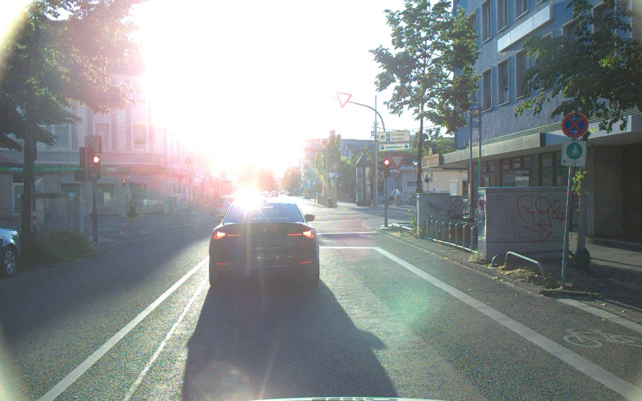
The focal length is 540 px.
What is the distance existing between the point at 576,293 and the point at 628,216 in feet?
31.5

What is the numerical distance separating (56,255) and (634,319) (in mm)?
12270

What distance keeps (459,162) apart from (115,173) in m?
29.1

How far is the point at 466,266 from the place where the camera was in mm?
11999

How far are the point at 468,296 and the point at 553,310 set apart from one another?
131cm

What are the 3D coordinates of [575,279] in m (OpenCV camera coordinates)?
(4.30, 1.36, 9.33)

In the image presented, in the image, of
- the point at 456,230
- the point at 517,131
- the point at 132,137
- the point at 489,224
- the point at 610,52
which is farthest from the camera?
the point at 132,137

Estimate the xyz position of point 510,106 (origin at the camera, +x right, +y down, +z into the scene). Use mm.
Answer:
(7520, -3555, 22070)

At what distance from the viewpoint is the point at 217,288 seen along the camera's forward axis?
29.0 ft

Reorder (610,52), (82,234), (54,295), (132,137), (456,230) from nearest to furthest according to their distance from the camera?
(54,295)
(610,52)
(82,234)
(456,230)
(132,137)

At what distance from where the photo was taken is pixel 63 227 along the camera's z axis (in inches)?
634

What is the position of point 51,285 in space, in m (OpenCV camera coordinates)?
(-5.02, 1.54, 9.87)

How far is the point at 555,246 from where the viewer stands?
12376 mm

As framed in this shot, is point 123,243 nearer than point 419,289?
No

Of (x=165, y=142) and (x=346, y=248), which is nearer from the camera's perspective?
(x=346, y=248)

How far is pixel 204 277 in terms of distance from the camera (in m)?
10.2

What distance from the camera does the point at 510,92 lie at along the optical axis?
22093 millimetres

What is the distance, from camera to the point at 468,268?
11.6 m

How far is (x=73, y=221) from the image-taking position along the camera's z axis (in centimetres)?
1622

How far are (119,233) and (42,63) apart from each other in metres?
12.2

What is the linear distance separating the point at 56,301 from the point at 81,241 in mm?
7096

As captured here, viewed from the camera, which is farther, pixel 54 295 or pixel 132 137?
pixel 132 137

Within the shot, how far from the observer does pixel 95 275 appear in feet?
35.9
